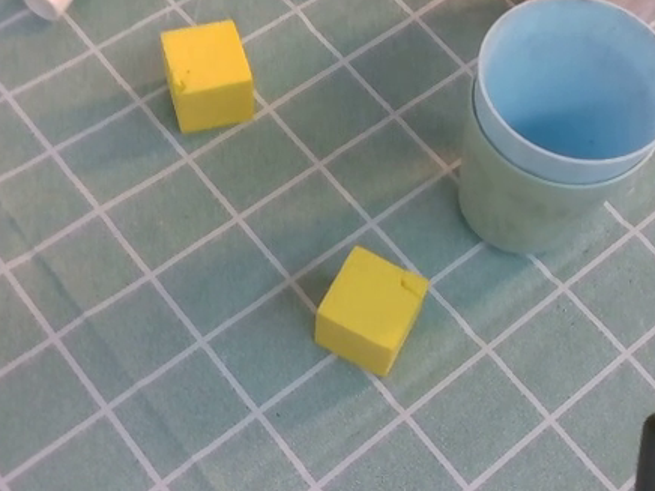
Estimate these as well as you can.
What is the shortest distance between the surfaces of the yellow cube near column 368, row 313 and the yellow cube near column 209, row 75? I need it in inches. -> 4 inches
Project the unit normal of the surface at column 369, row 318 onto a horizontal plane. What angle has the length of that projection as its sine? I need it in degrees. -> 3 deg
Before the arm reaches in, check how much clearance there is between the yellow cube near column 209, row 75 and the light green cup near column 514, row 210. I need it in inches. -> 4 inches
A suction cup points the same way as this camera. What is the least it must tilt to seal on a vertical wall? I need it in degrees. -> 64 deg
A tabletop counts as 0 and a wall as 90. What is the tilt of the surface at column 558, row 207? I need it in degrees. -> 84 deg
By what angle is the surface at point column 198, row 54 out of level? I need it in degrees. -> 2 deg
